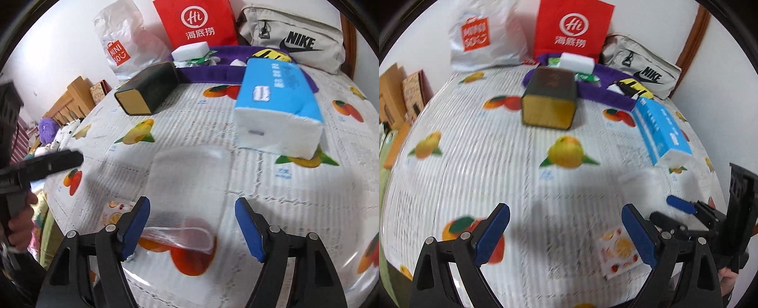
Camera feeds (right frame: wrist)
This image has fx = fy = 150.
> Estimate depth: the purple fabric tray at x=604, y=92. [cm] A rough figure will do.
The depth is 29 centimeters.
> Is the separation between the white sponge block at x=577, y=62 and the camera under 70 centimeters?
yes
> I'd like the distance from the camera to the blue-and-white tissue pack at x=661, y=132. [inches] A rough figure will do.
That's 9 inches.
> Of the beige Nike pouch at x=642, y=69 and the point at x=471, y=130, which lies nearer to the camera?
The point at x=471, y=130 is closer to the camera.
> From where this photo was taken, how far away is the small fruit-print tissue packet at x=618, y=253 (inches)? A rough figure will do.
I'd estimate 6 inches.
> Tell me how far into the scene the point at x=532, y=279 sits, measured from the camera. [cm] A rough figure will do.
It's about 12 centimeters away.
